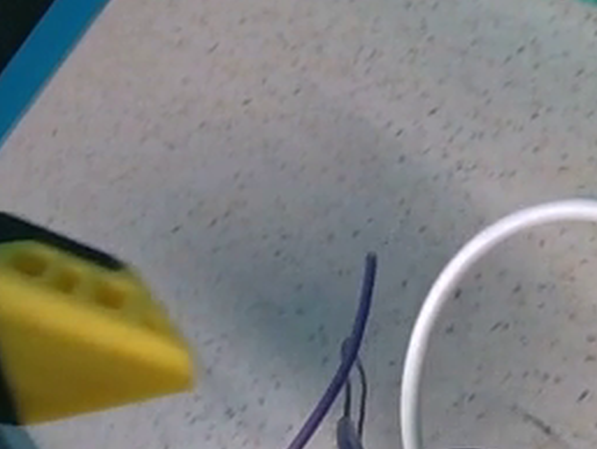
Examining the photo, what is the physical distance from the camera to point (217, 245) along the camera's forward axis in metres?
0.473

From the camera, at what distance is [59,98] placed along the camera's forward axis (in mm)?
629

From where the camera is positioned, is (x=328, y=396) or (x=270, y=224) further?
(x=270, y=224)

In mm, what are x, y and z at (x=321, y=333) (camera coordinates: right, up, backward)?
(11, -49, -407)

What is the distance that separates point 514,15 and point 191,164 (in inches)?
7.70

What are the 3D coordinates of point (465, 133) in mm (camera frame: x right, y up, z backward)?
(76, 41, -407)

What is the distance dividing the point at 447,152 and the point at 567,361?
0.120 meters

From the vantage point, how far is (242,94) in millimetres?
515

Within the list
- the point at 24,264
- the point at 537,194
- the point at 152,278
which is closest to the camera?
the point at 24,264

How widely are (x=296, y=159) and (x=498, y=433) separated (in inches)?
7.41

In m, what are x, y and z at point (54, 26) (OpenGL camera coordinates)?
(-0.174, 0.142, -0.692)

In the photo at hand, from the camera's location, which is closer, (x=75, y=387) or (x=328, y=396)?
(x=75, y=387)

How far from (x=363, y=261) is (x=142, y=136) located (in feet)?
0.652

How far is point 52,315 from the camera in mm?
246

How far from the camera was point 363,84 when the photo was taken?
0.460 metres

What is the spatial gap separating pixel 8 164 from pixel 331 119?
26.7 cm

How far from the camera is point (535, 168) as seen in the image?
0.376m

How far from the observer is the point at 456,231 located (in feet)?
1.268

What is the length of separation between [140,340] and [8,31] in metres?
0.527

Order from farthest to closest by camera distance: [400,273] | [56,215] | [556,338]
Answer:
1. [56,215]
2. [400,273]
3. [556,338]

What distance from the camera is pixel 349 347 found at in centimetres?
39.1

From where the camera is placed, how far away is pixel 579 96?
14.87 inches

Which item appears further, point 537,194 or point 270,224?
point 270,224
